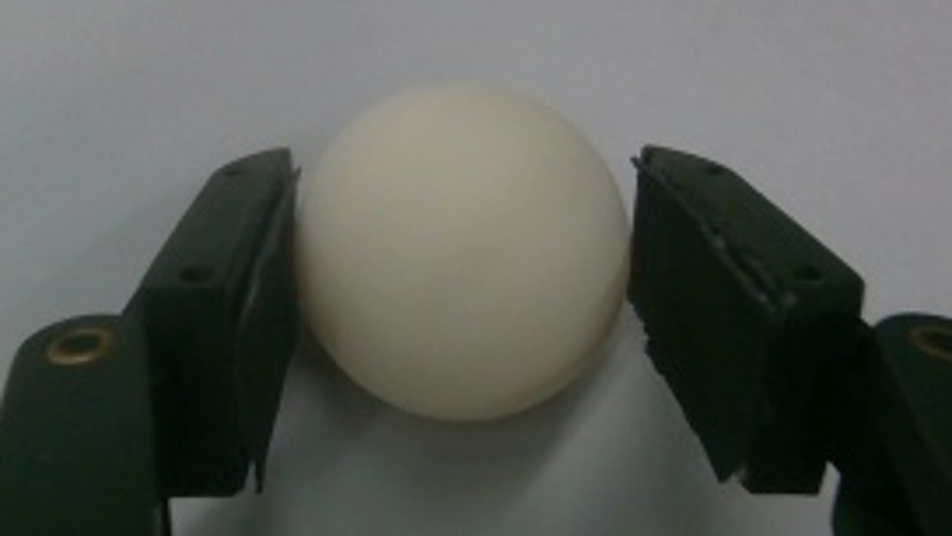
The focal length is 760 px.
Input: teleop here, will the white ball at (460, 250) fit between the pads at 1.9 cm open? (Y/N)
Output: N
Input: Depth to the white ball at (460, 250), please. In centimetres, please.
Output: 7.4
